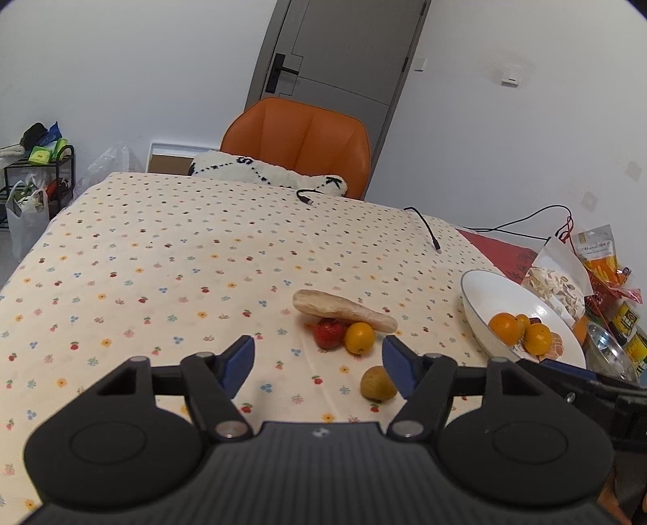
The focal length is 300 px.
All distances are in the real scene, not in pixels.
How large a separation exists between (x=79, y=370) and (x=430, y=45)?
6.569 feet

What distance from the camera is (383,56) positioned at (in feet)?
4.794

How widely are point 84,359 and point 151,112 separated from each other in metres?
1.659

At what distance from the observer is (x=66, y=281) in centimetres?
19.5

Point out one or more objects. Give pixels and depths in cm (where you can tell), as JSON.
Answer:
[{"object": "orange chair", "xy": [299, 141], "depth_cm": 92.8}, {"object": "pale long root", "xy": [344, 309], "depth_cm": 23.3}, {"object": "metal bowl", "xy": [607, 347]}, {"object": "white cushion", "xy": [267, 171], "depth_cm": 85.0}, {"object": "red strawberry", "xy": [326, 333], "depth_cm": 22.9}, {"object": "brownish-green kiwi", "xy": [378, 383], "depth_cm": 19.4}]

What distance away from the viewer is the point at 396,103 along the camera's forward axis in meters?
1.656

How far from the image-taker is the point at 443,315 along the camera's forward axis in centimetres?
32.7

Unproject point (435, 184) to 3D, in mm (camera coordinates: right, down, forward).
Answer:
(564, -420, 1366)

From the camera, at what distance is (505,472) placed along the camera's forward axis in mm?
41

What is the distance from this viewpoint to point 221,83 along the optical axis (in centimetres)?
133.8

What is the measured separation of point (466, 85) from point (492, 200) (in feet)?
2.040

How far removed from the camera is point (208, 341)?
0.674 ft

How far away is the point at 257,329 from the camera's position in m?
0.232

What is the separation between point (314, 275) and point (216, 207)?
183 mm

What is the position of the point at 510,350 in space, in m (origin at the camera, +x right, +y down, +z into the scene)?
(0.173, 0.073, 0.228)

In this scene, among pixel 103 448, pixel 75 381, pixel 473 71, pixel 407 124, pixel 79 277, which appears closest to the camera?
pixel 103 448

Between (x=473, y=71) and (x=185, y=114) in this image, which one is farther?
(x=185, y=114)
